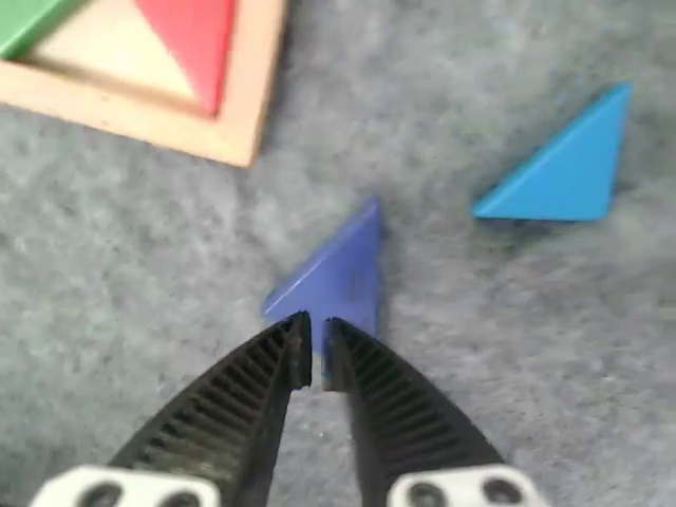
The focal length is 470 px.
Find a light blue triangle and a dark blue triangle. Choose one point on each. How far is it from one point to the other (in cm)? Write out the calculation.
Light blue triangle: at (559, 168), depth ≈ 12.5 cm
Dark blue triangle: at (333, 277), depth ≈ 14.0 cm
Offset across the image ≈ 6.6 cm
Depth offset = 14.0 − 12.5 = 1.5 cm
Straight-line distance = √(offset across the image² + depth offset²) = √(6.6² + 1.5²) = 6.8 cm
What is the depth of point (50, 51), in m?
0.117
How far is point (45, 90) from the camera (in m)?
0.116
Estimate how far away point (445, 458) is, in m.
0.080
